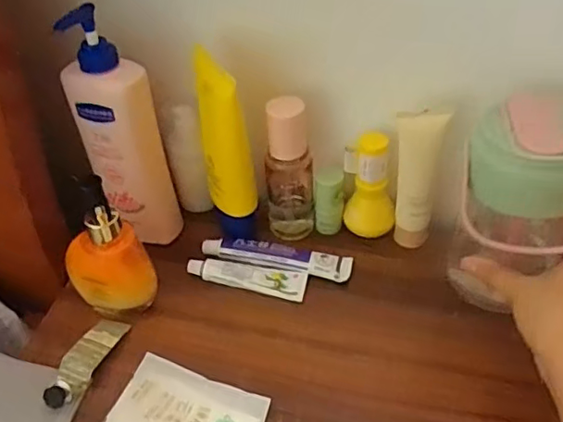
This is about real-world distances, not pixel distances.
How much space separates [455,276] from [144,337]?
263mm

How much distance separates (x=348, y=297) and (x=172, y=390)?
0.167m

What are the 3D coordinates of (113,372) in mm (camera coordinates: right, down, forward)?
(-129, 124, 447)

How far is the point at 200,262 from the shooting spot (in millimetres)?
520

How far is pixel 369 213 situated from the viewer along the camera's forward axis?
0.548 metres

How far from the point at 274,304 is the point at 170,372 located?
0.105 metres

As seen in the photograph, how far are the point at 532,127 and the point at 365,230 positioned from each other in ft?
0.627

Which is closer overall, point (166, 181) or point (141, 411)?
point (141, 411)

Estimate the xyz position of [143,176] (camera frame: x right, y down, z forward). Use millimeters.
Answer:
(-121, -31, 513)

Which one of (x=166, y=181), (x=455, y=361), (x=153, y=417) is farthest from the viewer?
(x=166, y=181)

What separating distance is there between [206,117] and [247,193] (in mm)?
76

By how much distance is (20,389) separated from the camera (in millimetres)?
445

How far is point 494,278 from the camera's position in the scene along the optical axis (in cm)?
42.6

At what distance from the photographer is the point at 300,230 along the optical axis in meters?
0.568

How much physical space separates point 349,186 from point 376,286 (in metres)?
0.093

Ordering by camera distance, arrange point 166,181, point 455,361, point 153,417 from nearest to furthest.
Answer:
point 153,417 < point 455,361 < point 166,181

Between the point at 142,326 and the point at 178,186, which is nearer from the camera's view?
the point at 142,326

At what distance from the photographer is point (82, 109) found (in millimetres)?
469

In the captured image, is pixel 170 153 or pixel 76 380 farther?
pixel 170 153

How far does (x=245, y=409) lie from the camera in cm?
42.3

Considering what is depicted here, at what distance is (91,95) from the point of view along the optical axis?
0.460 metres

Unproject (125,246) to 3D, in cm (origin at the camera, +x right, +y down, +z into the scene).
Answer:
(-12.1, 2.8, 45.2)

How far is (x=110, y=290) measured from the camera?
18.19 inches
